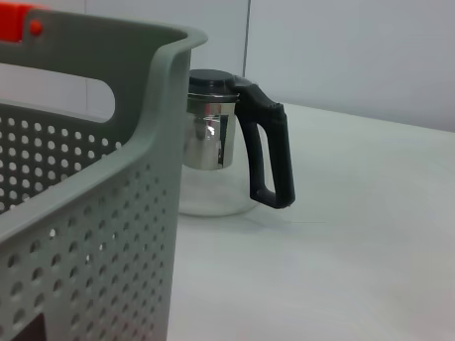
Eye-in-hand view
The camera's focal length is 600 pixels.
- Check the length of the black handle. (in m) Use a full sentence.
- Physically, the black handle is about 0.111 m in length.
